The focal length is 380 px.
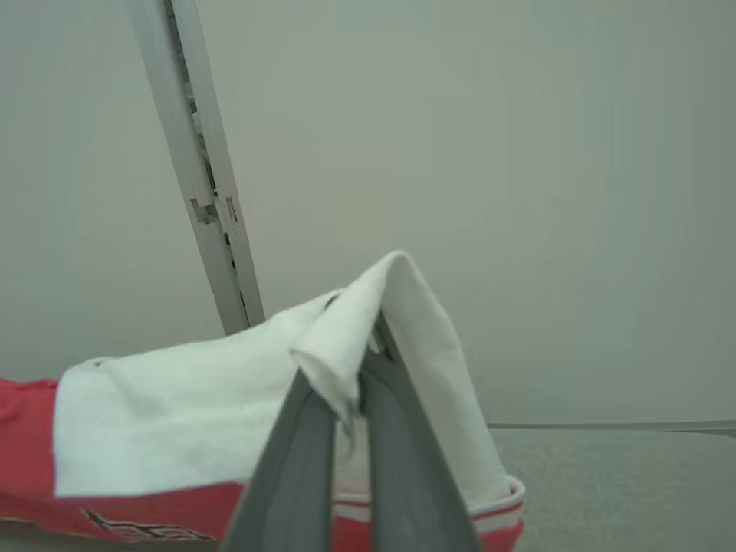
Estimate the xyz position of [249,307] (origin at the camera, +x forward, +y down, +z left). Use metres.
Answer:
(0.569, 0.049, 0.182)

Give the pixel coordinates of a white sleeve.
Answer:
(175,415)

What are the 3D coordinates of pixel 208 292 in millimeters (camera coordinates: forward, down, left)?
(564, 25, 246)

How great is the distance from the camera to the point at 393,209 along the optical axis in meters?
0.498

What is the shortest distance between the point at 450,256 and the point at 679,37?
339 millimetres

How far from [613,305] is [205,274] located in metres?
0.581

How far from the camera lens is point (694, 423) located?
24.08 inches

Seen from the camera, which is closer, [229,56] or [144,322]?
[229,56]

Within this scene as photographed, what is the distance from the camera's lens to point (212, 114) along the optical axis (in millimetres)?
462

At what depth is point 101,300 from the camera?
22.85 inches

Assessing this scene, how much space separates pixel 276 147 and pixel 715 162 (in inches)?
20.76

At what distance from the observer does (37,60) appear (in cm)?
44.4

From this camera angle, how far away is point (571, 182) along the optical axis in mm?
478

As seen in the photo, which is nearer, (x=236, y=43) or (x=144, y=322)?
(x=236, y=43)

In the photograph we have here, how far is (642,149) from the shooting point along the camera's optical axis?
461 mm

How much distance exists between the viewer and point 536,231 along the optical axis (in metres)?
0.502

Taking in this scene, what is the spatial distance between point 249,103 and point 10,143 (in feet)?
1.213
